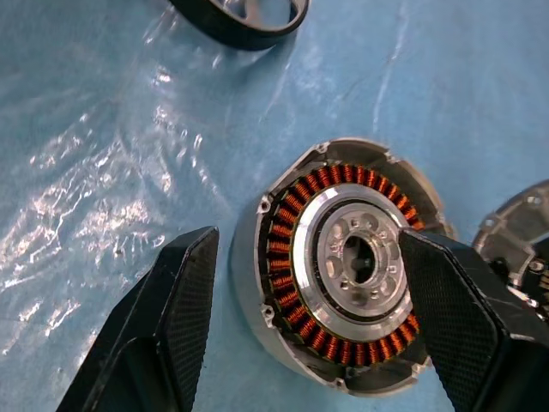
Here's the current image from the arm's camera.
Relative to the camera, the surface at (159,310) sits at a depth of 6.5 centimetres.
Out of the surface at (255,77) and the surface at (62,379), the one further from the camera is the surface at (255,77).
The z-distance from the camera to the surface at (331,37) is 19.2 centimetres.
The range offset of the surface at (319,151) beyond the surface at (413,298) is 3.6 centimetres.
